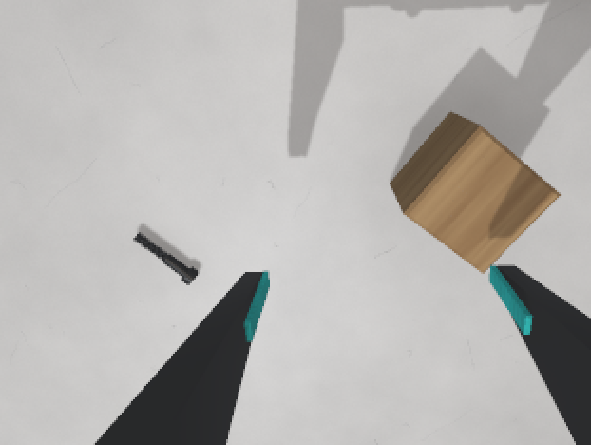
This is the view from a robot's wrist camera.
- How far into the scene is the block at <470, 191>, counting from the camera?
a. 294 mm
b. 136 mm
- b
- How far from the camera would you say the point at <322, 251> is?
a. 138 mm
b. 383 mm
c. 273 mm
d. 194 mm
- d
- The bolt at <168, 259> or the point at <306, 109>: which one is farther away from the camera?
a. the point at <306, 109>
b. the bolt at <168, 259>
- b
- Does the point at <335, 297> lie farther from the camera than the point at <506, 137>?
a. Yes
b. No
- a
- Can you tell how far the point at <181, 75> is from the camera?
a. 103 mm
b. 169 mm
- b
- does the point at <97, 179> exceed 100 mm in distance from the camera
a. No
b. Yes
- b
